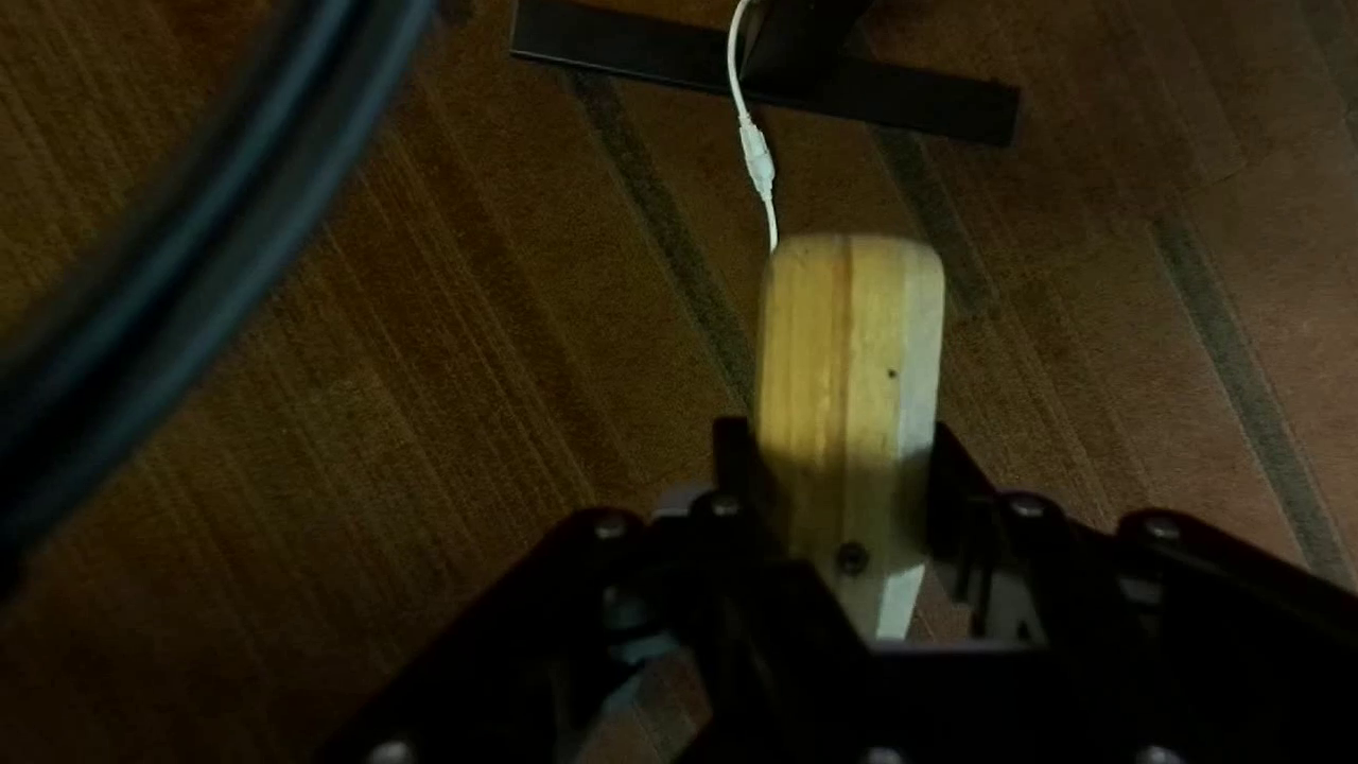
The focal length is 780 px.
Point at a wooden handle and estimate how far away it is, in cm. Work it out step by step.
Pixel: (851, 332)
Endpoints: (756, 429), (930, 441)
Size in pixels = sqrt((930 - 756)^2 + (441 - 429)^2) = 174 px
True size: about 3.3 cm
Depth = focal length * true size / size in pixels = 780 * 3.3 / 174 = 14.8 cm
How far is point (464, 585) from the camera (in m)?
0.995
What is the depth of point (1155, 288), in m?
1.070
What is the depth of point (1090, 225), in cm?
105.7
